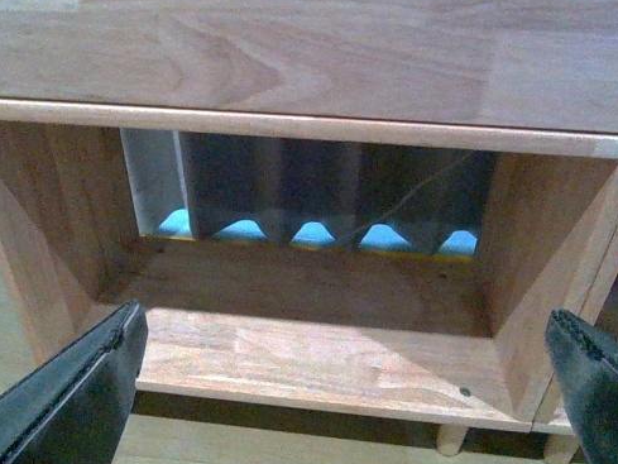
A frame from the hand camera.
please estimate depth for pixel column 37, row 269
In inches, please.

21.9

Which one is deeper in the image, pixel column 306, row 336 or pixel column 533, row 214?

pixel column 306, row 336

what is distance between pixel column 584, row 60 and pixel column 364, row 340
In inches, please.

17.1

